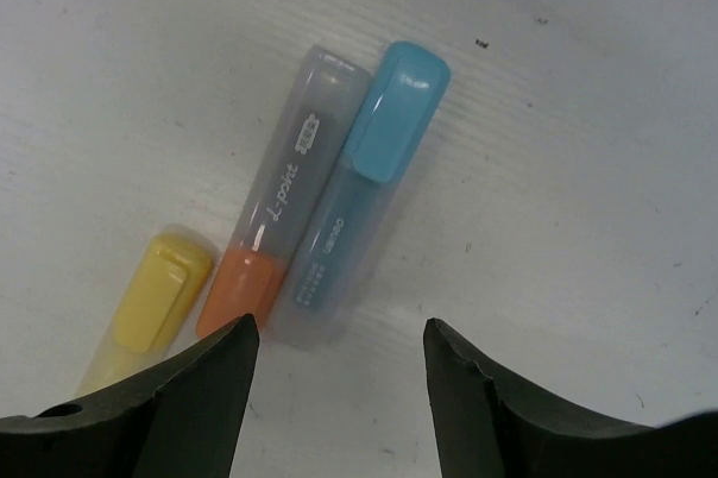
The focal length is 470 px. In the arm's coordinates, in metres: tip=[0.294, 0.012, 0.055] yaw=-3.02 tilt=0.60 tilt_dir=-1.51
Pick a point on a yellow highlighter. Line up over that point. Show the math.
Yellow highlighter: pixel (170, 277)
Going straight down, the gripper lands at: (339, 292)
Error right in the picture: about -0.061 m
Error up in the picture: about 0.010 m
Picture right, in the arm's axes = (cos(yaw), sin(yaw)) = (cos(-3.02), sin(-3.02)) = (-0.993, -0.121)
Picture up, in the arm's axes = (-sin(yaw), cos(yaw)) = (0.121, -0.993)
Move = error right * picture right + error up * picture up = -0.061 * (-0.993, -0.121) + 0.010 * (0.121, -0.993) = (0.062, -0.003) m
Goal = tip + move = (0.294, 0.012) + (0.062, -0.003) = (0.356, 0.009) m
Length of the move = sqrt(0.062^2 + (-0.003)^2) = 0.062 m
Lined up before moving (within 0.02 m)? 0.062 >= 0.02, so no
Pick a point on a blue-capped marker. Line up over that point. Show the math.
Blue-capped marker: pixel (408, 89)
Going straight down, the gripper lands at: (339, 292)
Error right in the picture: about 0.023 m
Error up in the picture: about 0.074 m
Picture right, in the arm's axes = (cos(yaw), sin(yaw)) = (cos(-3.02), sin(-3.02)) = (-0.993, -0.121)
Picture up, in the arm's axes = (-sin(yaw), cos(yaw)) = (0.121, -0.993)
Move = error right * picture right + error up * picture up = 0.023 * (-0.993, -0.121) + 0.074 * (0.121, -0.993) = (-0.014, -0.076) m
Goal = tip + move = (0.294, 0.012) + (-0.014, -0.076) = (0.280, -0.064) m
Length of the move = sqrt((-0.014)^2 + (-0.076)^2) = 0.077 m
Lined up before moving (within 0.02 m)? 0.077 >= 0.02, so no
